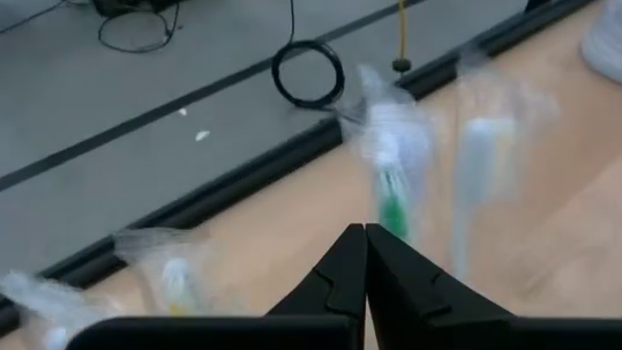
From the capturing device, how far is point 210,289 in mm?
265

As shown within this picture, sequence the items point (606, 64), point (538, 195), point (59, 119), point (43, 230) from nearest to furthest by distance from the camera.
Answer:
1. point (538, 195)
2. point (606, 64)
3. point (43, 230)
4. point (59, 119)

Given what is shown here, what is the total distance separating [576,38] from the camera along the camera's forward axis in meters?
0.41

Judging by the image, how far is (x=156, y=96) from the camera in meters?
1.64

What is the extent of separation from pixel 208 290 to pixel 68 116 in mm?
1672

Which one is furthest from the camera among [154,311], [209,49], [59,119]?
[209,49]

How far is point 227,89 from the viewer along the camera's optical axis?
5.396 ft

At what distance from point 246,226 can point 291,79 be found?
1442 mm

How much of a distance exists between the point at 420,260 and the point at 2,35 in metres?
2.60

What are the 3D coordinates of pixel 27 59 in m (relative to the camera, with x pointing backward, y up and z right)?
(-1.849, 0.560, -1.375)

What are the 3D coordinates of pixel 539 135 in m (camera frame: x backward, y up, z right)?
(-0.332, 0.036, 0.210)

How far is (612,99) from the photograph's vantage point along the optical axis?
1.163ft

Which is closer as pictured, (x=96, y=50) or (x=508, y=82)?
(x=508, y=82)

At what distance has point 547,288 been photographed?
25.1cm

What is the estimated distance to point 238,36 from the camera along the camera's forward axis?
187.3 cm

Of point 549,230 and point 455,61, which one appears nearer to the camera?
point 549,230

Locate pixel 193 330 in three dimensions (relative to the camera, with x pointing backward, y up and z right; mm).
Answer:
(-36, -15, -11)

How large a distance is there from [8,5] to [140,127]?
4.551 feet

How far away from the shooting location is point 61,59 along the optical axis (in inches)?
72.27

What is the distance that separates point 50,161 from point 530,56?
163.6 centimetres

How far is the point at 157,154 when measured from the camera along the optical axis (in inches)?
57.24

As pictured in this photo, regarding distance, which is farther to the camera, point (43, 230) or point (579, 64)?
point (43, 230)

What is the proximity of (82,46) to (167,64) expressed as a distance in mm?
491
